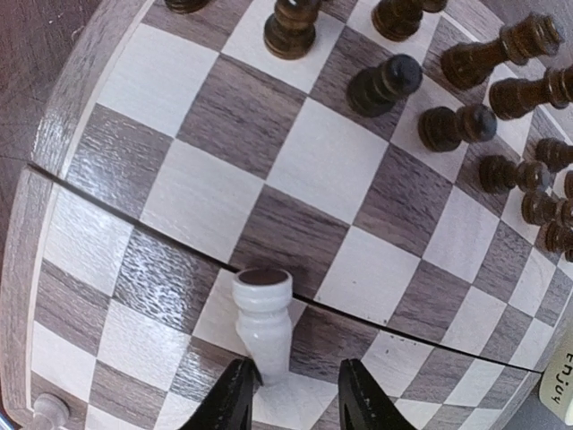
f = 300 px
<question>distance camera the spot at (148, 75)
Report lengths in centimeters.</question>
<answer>8.1 cm</answer>
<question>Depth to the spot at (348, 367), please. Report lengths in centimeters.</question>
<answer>8.4 cm</answer>
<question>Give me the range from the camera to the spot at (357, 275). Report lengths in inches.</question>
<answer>3.9 in</answer>
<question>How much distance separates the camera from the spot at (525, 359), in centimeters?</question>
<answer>12.3 cm</answer>
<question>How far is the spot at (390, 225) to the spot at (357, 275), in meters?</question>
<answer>0.020 m</answer>
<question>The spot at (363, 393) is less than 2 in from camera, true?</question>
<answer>nope</answer>
